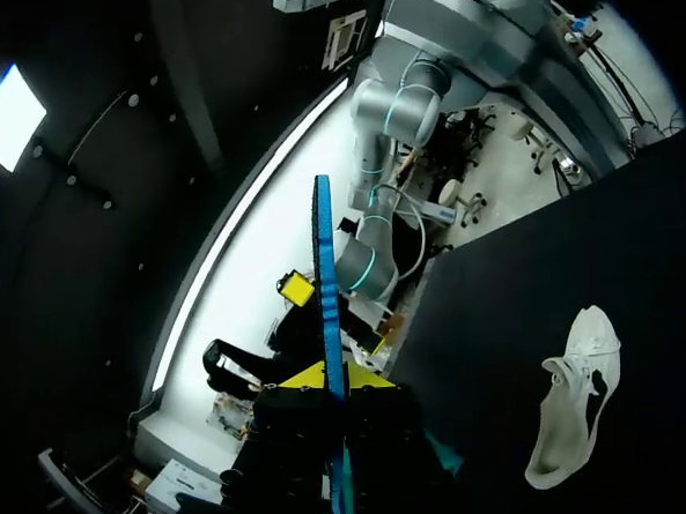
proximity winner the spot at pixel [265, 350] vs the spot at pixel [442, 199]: spot at pixel [442, 199]
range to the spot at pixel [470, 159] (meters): 2.93
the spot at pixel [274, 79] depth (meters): 3.11
